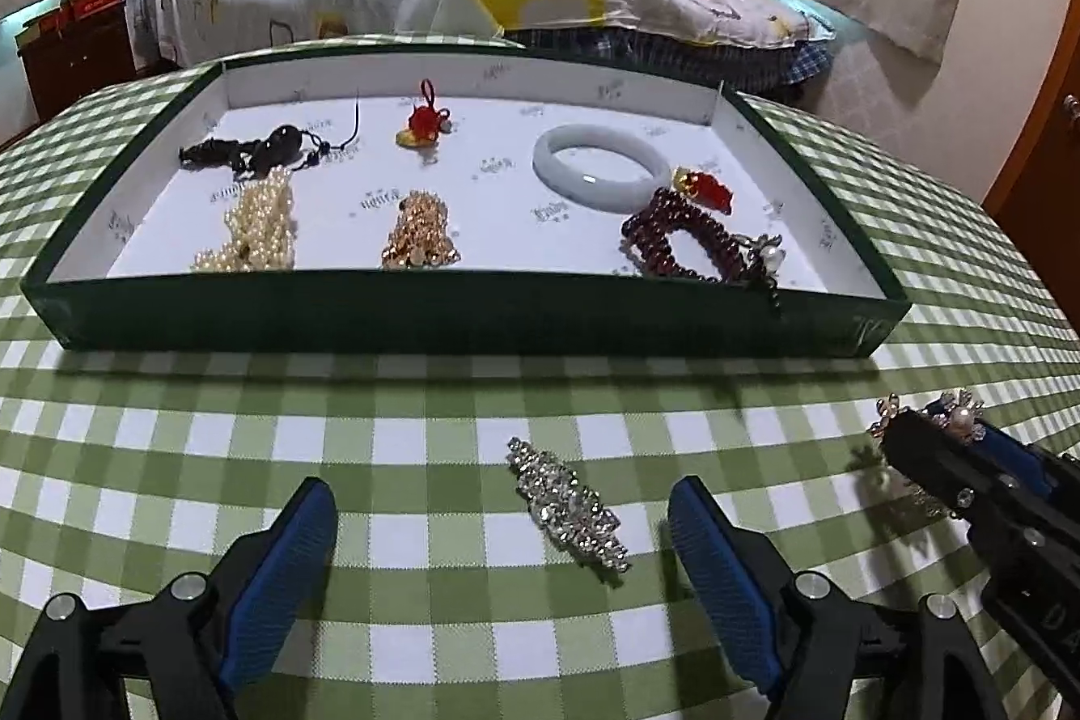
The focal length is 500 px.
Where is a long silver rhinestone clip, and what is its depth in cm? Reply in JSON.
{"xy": [569, 510], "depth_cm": 12.0}
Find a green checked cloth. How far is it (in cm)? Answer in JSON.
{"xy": [474, 710], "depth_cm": 9.0}
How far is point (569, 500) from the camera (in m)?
0.121
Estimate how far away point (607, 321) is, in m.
0.142
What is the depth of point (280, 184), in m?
0.164
